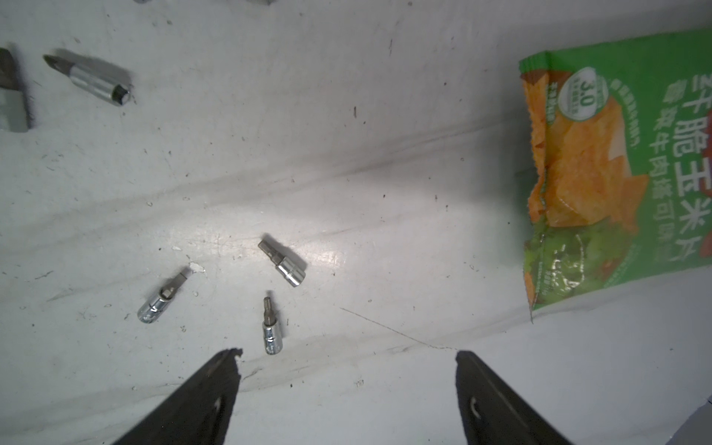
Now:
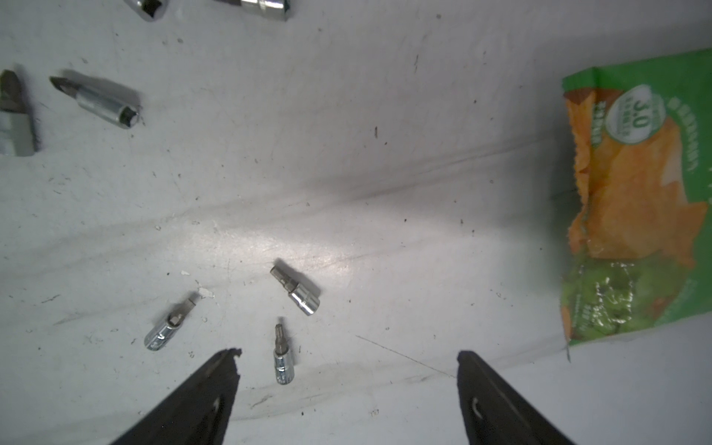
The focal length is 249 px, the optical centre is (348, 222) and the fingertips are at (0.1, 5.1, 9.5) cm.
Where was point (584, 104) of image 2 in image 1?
[538, 85]
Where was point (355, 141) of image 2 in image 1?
[336, 121]
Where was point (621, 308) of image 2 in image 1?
[575, 272]
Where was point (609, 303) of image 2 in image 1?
[565, 268]
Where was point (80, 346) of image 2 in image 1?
[74, 322]
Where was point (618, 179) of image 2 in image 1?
[570, 153]
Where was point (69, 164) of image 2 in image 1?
[62, 141]
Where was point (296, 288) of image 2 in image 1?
[282, 261]
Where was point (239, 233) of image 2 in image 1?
[227, 209]
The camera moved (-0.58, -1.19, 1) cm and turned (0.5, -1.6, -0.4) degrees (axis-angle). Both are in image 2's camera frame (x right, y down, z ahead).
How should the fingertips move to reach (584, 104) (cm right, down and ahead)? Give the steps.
Match in image 1: (538, 85)
Lens distortion: small
Corrected for the turn = (538, 85) rotated by (-0.5, 1.6, 0.4) degrees = (549, 86)
Parallax in x = 549 - 584 = -35 px
Pixels from centre = 549 - 348 = 201 px
Depth = (focal length * move right - pixels from centre * move ahead) / parallax = (249 * (-0.58) - 201 * 1) / (-35) = (-144.42 - 201) / (-35) = -345.42 / (-35) = 9.9 cm
Right of the camera ≈ 9.4 cm
Down from the camera ≈ -4.4 cm
Offset = (right, down, depth) - fingertips = (9.4, -4.4, 9.9) - (0.1, 5.1, 9.5) = (9.3, -9.5, 0.4) cm
Would closing now pinch that exact spot? no
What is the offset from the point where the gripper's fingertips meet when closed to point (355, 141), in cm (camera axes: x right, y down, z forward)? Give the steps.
Match in image 1: (336, 121)
Lens distortion: small
Corrected for the turn = (336, 121) rotated by (-0.5, 1.6, 0.4) degrees = (344, 124)
Parallax in y = 124 - 141 = -17 px
Pixels from centre = 124 - 222 = -98 px
Depth = (focal length * move down - pixels from centre * move ahead) / parallax = (249 * (-1.19) - (-98) * 1) / (-17) = (-296.31 - (-98)) / (-17) = -198.31 / (-17) = 11.7 cm
Right of the camera ≈ 0.3 cm
Down from the camera ≈ -3.5 cm
Offset = (right, down, depth) - fingertips = (0.3, -3.5, 11.7) - (0.1, 5.1, 9.5) = (0.2, -8.6, 2.2) cm
Would closing now pinch that exact spot? no
